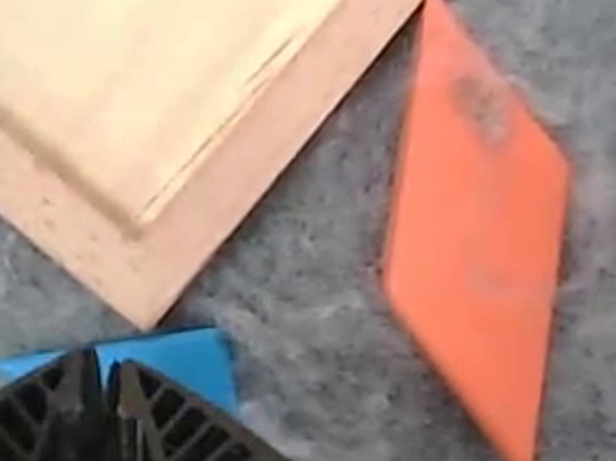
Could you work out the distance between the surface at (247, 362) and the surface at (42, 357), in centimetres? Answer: 3.2 centimetres.
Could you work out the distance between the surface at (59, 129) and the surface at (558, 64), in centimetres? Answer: 8.2 centimetres.
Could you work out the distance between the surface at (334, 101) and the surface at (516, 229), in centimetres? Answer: 3.4 centimetres.
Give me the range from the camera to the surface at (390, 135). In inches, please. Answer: 6.4 inches.
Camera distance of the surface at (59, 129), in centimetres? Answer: 14.7 centimetres.
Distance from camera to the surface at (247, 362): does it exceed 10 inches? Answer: Nope.
